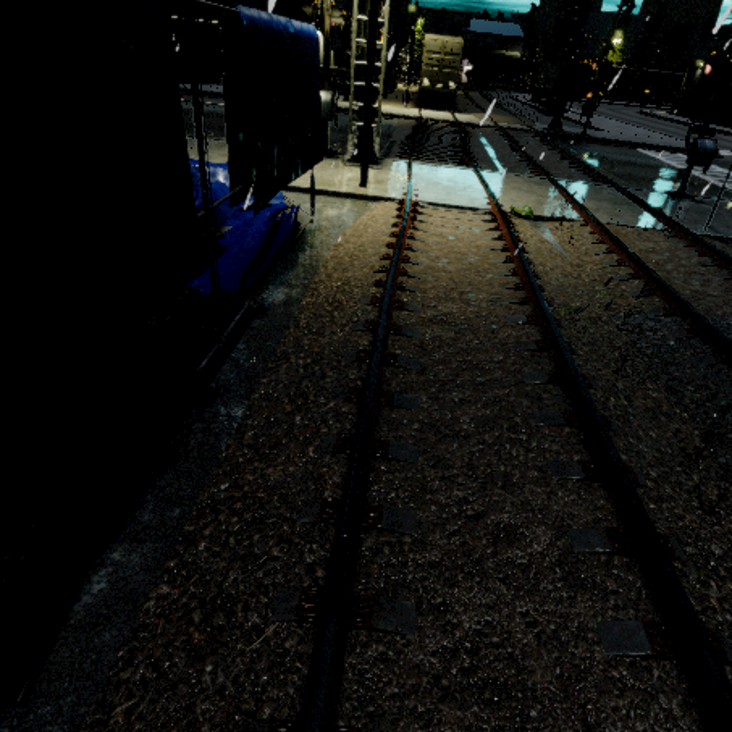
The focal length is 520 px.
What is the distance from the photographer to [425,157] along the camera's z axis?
18.7 m

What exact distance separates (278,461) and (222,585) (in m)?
1.18

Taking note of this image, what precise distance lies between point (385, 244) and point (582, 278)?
3.49 meters

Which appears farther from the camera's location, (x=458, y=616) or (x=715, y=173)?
(x=715, y=173)

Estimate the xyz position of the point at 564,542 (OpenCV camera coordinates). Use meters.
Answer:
(1.43, 1.27, 3.57)

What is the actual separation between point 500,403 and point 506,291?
3114 millimetres

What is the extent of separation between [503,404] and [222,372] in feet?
9.60

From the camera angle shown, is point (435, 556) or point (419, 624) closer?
point (419, 624)

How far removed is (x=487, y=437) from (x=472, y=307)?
2.92 metres

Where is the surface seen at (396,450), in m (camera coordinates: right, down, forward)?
(0.26, 0.71, 4.29)

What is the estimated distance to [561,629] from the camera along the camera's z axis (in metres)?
2.98

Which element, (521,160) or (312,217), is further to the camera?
(521,160)

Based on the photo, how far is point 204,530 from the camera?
3.62 meters

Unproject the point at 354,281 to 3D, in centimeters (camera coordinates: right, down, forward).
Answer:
(-15, -120, 763)

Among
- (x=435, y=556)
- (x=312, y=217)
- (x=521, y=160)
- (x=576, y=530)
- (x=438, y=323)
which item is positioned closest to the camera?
(x=435, y=556)

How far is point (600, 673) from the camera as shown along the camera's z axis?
2.75m

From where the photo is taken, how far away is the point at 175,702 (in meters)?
2.60

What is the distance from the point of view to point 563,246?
1053 cm

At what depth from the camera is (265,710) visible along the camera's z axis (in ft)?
8.25

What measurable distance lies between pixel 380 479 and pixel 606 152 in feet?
91.9

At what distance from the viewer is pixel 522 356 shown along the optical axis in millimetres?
5961

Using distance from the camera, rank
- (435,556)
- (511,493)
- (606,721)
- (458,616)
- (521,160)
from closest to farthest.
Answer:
1. (606,721)
2. (458,616)
3. (435,556)
4. (511,493)
5. (521,160)

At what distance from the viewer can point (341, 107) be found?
1201 inches
